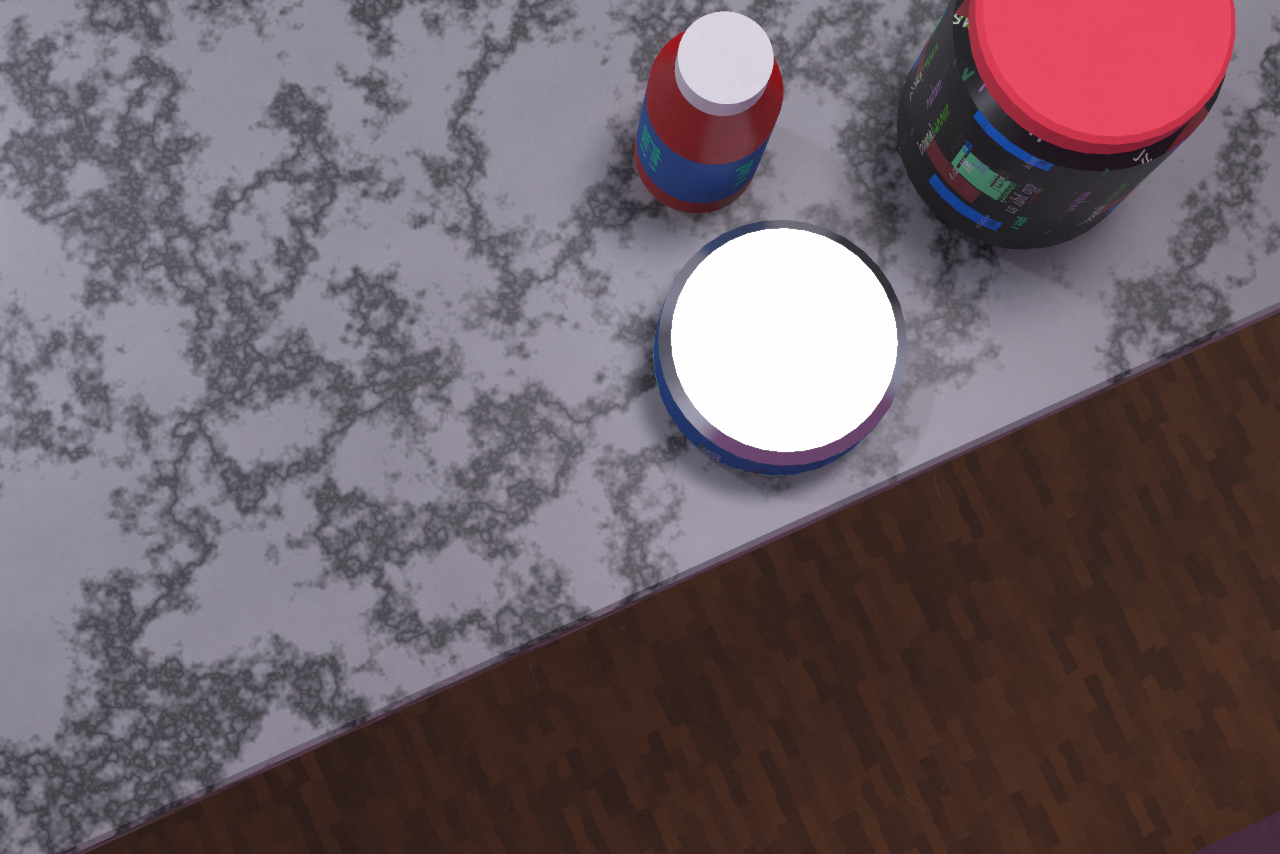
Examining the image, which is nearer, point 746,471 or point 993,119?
point 993,119

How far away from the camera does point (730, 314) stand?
81.3cm

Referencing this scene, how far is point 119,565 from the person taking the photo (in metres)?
0.822

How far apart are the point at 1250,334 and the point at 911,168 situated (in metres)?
0.877

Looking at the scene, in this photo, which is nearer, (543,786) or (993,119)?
(993,119)

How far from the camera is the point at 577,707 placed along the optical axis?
5.223ft

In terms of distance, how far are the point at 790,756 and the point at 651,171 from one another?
2.721ft

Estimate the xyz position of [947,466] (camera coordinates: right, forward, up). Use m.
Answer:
(0.209, 1.633, -0.027)

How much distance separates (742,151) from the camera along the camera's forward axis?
0.780 metres

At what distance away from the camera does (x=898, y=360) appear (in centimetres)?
81.5

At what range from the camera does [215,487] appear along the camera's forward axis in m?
0.828

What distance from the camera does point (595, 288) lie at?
2.781 feet

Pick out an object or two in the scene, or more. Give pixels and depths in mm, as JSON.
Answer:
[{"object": "can", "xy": [779, 347], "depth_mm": 812}]

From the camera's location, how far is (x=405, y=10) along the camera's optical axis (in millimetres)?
859

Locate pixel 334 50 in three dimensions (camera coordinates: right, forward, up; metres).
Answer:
(-0.109, 0.855, 0.134)

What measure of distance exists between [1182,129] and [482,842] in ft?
3.091

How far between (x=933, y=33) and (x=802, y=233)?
0.262 feet

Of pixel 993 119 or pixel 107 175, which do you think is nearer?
pixel 993 119
